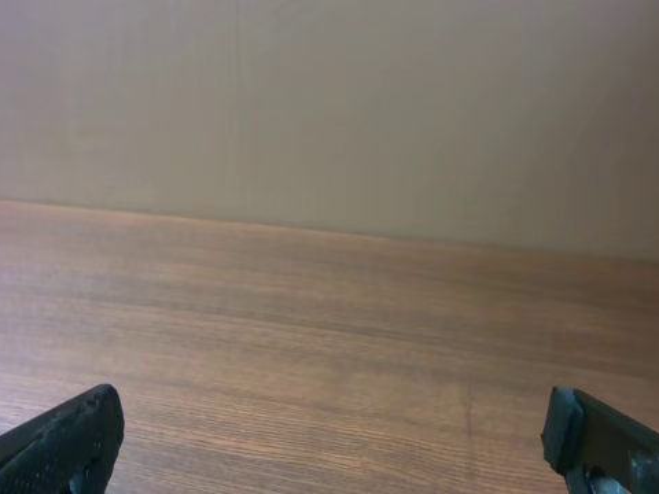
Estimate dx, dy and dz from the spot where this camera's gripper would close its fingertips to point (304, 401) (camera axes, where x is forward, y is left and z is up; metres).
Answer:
(0.253, 0.022, -0.086)

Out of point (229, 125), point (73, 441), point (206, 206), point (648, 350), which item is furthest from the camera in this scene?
point (206, 206)

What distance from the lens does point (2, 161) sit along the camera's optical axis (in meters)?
0.685

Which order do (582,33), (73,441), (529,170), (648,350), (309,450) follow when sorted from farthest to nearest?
(529,170), (582,33), (648,350), (309,450), (73,441)

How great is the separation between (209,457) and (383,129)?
1.415ft

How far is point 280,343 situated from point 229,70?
1.203 feet

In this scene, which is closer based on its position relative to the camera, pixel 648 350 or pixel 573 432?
pixel 573 432

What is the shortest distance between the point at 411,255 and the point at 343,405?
0.903 feet

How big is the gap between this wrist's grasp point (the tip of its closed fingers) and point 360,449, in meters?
0.239

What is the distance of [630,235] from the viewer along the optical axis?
584 millimetres

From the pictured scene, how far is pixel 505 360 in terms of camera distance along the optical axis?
39.8 cm

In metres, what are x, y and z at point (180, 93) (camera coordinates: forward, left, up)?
(0.598, 0.199, 0.205)

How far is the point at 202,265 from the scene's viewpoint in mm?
537

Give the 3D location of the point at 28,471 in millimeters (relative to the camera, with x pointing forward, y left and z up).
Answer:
(68, 45, -34)

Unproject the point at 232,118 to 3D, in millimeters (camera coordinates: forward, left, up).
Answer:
(602, 130, 173)

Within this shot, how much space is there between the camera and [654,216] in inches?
22.35

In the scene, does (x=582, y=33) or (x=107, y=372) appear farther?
(x=582, y=33)

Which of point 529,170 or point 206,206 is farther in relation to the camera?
point 206,206

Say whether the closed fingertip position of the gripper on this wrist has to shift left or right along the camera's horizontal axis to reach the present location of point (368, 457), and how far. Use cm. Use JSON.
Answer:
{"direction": "right", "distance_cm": 2.5}

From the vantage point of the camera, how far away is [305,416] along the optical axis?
1.093 feet

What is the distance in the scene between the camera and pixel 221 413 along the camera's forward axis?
1.096 ft

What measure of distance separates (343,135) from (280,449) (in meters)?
0.406

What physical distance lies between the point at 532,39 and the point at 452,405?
422 mm

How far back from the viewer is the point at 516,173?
22.61 inches

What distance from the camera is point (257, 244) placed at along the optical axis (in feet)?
1.942

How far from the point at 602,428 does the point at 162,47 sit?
63.4cm

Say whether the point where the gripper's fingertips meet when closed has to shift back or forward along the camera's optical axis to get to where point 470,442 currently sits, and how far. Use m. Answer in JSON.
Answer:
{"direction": "forward", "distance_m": 0.221}
